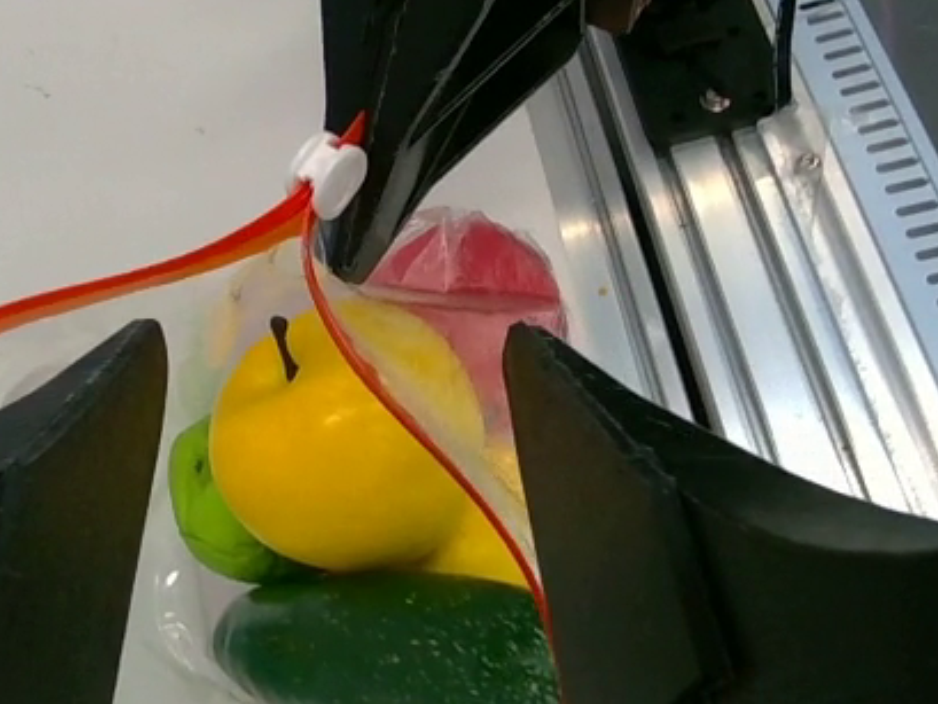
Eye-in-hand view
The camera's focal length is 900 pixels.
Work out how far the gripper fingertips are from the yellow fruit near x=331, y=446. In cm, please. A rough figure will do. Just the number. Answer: 9
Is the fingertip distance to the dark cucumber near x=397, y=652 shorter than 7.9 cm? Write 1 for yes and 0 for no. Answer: 0
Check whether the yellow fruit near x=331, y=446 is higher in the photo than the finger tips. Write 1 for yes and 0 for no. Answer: 0
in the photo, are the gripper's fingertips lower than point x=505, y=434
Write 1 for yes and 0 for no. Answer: 0
